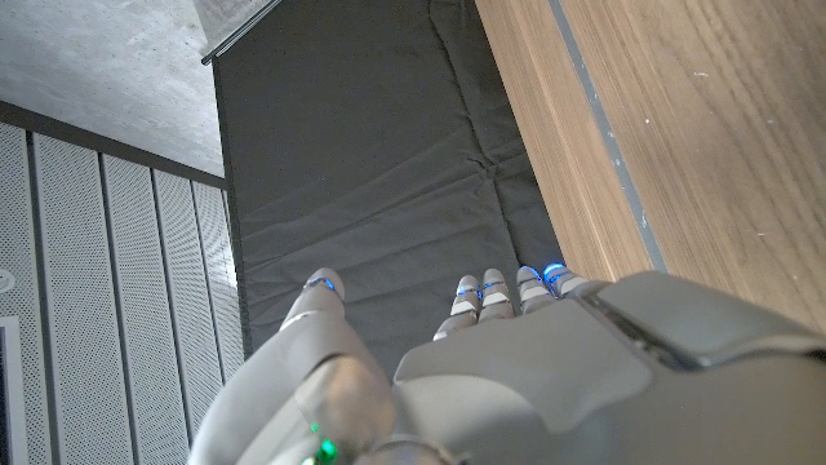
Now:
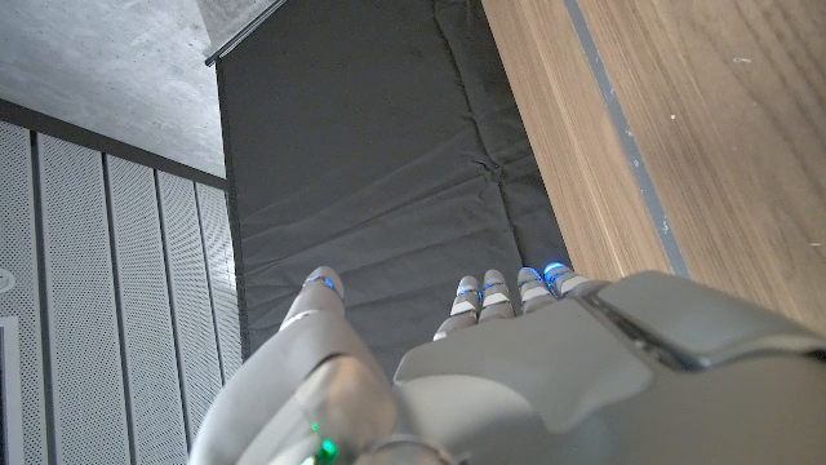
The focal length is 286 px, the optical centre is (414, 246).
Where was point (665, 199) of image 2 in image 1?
[643, 196]
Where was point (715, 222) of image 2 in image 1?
[684, 217]
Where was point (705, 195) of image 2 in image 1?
[675, 192]
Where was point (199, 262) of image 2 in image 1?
[198, 261]
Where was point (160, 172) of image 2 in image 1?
[157, 171]
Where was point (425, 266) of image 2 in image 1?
[422, 262]
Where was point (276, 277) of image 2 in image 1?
[276, 274]
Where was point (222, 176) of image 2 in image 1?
[220, 175]
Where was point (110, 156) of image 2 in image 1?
[107, 156]
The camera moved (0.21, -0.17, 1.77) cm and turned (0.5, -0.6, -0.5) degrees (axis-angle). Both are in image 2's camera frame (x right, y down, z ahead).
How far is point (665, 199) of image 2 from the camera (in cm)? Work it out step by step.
Match in image 1: (643, 196)
Lens distortion: small
Corrected for the turn = (643, 196) rotated by (-0.5, 0.6, 0.5) degrees = (648, 200)
Shift in x = 648 - 665 = -17 px
Pixels from centre = 648 - 414 = 234 px
Depth = (focal length * move right - pixels from centre * move ahead) / shift = (286 * 0.21 - 234 * 1.77) / (-17) = (60.06 - 414.18) / (-17) = -354.12 / (-17) = 20.8 cm
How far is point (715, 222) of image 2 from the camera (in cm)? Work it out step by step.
Match in image 1: (684, 217)
Lens distortion: small
Corrected for the turn = (684, 217) rotated by (-0.5, 0.6, 0.5) degrees = (690, 222)
Shift in x = 690 - 715 = -25 px
Pixels from centre = 690 - 414 = 276 px
Depth = (focal length * move right - pixels from centre * move ahead) / shift = (286 * 0.21 - 276 * 1.77) / (-25) = (60.06 - 488.52) / (-25) = -428.46 / (-25) = 17.1 cm
